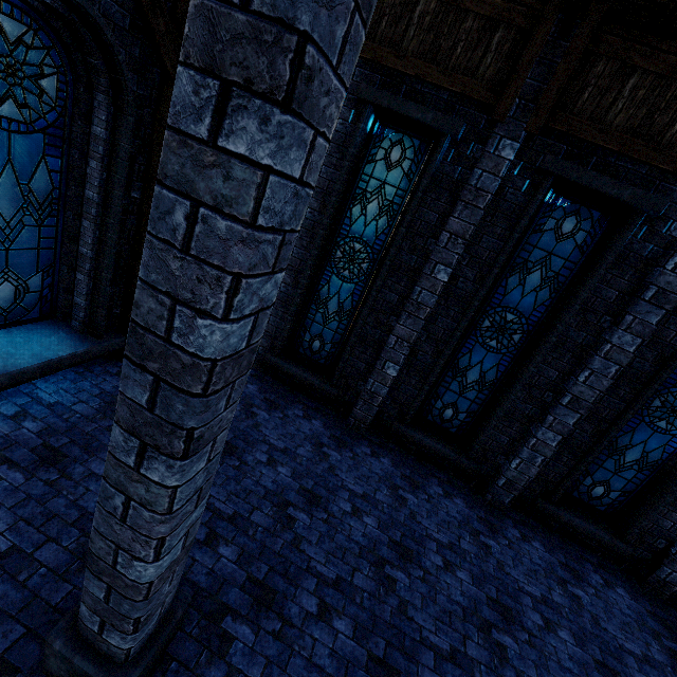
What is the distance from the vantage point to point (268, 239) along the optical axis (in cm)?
139

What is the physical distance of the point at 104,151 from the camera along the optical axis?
169 inches

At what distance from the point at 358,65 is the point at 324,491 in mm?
6743

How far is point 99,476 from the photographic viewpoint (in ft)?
13.5

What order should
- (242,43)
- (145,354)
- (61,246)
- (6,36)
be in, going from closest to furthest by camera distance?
(242,43)
(145,354)
(6,36)
(61,246)

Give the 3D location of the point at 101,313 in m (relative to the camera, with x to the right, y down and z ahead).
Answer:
(-3.63, -0.38, 5.18)

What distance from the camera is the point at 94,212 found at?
4559 millimetres

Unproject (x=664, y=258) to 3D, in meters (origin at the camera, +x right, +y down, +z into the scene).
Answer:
(4.69, -1.15, 4.86)

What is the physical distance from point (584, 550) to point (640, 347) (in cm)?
409

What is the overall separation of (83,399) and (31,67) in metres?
4.09

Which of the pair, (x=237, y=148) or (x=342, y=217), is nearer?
(x=237, y=148)

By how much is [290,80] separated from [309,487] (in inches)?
203

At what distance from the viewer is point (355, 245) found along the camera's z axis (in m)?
6.40

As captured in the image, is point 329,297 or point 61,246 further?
point 329,297

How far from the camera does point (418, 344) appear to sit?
6.32 m

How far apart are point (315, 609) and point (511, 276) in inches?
219

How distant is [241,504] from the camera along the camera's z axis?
4.51m

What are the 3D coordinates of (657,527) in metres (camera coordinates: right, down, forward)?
(5.63, 3.34, 5.98)

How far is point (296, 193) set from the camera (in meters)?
1.42

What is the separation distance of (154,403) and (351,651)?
12.0 ft

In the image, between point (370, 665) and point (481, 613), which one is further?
point (481, 613)

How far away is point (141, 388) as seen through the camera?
1.62m

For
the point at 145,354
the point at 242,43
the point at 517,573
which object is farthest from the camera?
the point at 517,573
